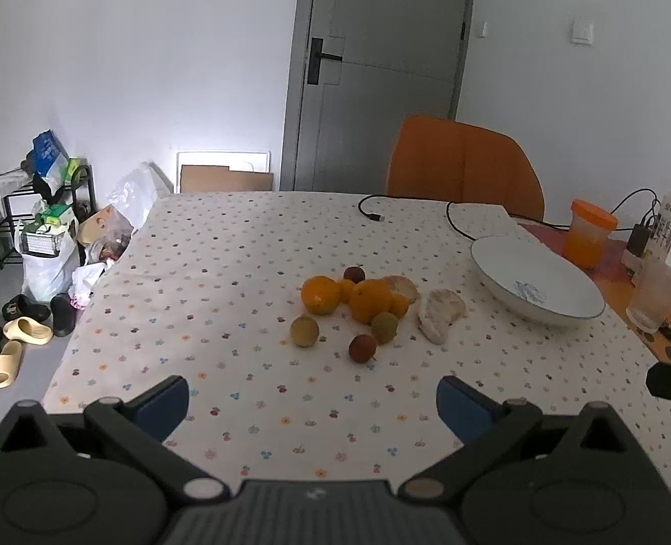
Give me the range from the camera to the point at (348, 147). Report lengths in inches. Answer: Around 73.0 in
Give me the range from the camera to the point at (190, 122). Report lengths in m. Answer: Around 1.635 m
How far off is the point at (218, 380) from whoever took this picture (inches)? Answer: Around 11.2 in
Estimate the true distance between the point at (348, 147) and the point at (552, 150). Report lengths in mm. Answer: Around 1008 mm
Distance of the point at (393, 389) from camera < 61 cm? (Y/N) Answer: Y
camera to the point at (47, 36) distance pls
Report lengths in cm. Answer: Around 117.5 cm
